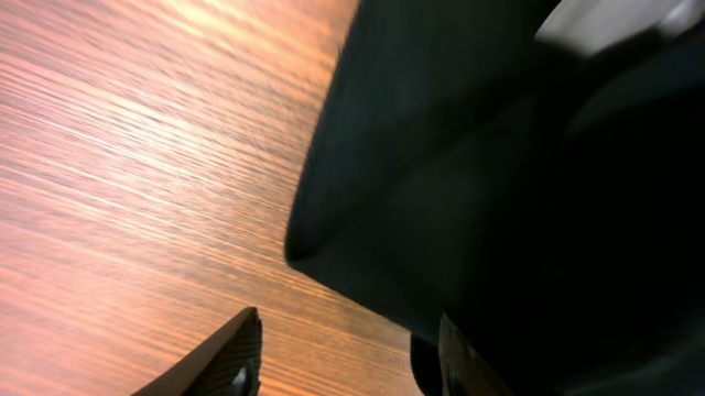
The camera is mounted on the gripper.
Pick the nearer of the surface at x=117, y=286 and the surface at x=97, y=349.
The surface at x=117, y=286.

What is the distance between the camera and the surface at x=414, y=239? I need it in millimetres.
~111 mm.

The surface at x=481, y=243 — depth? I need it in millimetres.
~110 mm.

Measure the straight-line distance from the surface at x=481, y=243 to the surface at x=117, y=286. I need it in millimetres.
~143 mm.

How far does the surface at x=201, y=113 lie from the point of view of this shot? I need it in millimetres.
~104 mm.

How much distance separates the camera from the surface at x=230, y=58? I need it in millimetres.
~95 mm.

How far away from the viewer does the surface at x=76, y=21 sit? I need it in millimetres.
~93 mm.

